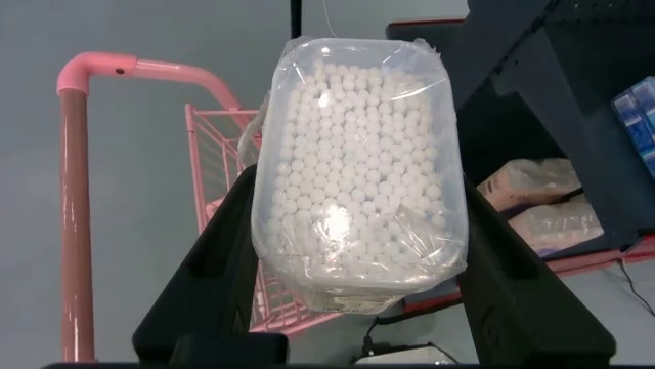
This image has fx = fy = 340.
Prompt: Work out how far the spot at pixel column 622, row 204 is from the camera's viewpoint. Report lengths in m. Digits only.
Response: 0.367

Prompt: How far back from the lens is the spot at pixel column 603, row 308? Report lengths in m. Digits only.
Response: 1.213

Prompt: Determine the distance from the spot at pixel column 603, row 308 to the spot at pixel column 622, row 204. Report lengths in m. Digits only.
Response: 1.171

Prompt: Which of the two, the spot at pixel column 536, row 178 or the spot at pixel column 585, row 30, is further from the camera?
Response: spot at pixel column 536, row 178

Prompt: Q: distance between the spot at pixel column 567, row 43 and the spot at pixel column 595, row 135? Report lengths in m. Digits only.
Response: 0.136

